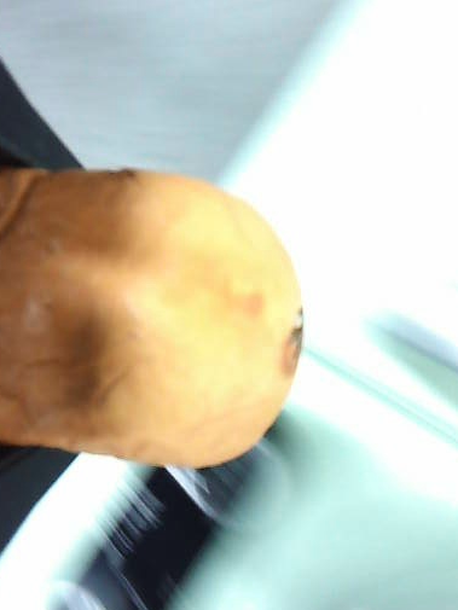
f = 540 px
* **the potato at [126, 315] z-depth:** 7.1 cm.
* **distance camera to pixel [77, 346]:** 7.1 cm.
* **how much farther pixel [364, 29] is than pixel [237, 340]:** 10.7 cm.
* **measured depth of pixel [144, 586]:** 20.3 cm.
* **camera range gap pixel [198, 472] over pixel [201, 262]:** 13.0 cm.
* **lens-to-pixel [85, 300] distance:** 7.1 cm.
